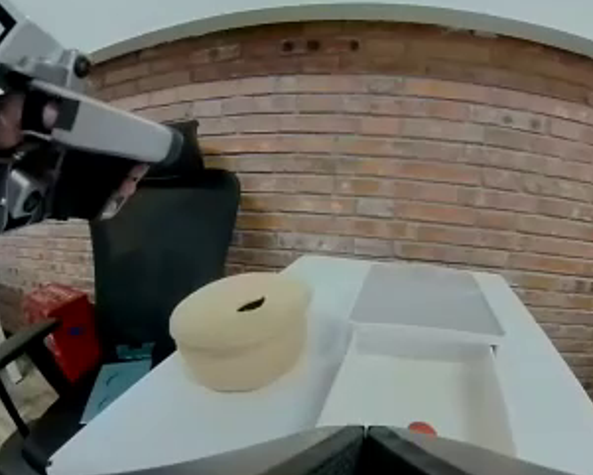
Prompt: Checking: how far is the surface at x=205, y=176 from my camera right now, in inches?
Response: 35.0 in

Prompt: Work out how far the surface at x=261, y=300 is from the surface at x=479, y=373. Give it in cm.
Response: 31.5 cm

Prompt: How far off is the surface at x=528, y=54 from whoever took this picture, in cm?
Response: 64.2 cm

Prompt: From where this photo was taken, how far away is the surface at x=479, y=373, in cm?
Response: 28.7 cm

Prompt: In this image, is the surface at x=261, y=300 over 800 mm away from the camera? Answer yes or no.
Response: no

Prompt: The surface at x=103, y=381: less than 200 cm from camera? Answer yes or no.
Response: yes

